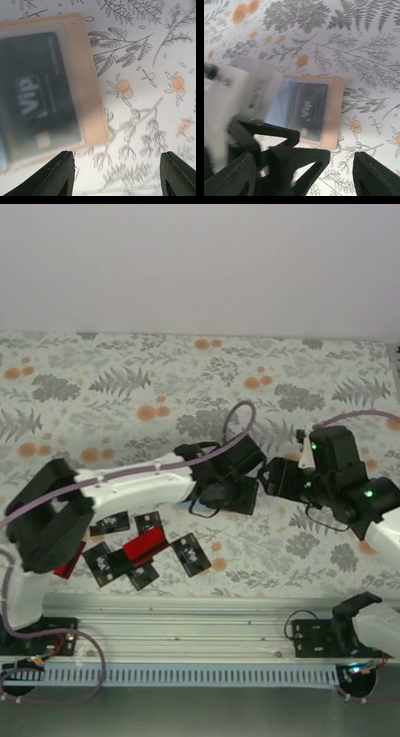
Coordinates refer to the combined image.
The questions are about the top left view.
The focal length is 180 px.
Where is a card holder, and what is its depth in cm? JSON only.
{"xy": [93, 104], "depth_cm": 14.8}
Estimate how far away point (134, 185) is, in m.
0.171
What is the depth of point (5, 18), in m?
0.126
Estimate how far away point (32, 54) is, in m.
0.131
